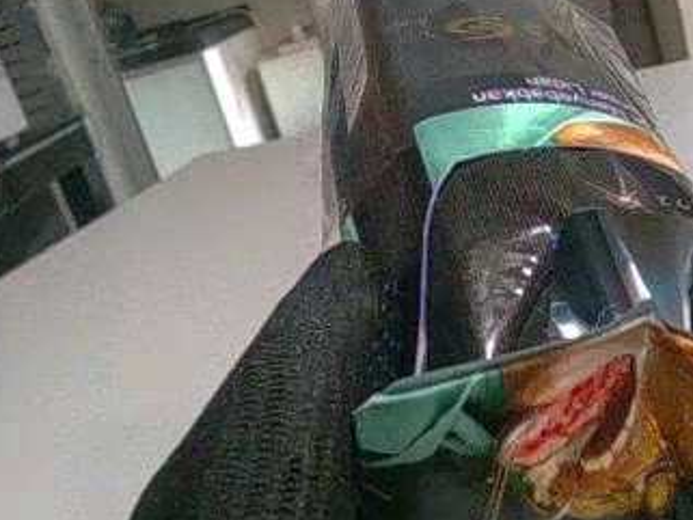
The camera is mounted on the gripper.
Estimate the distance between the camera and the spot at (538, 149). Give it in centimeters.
The spot at (538, 149) sits about 9.1 cm away.

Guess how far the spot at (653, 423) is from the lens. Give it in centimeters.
Around 7.5 cm.

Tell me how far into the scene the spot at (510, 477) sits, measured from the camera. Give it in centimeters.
Roughly 7.4 cm.

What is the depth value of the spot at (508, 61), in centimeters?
Its depth is about 10.6 cm.

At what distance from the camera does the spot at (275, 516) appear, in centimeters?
Roughly 6.3 cm.

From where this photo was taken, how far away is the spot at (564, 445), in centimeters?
Around 7.4 cm.

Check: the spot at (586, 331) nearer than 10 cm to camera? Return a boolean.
True

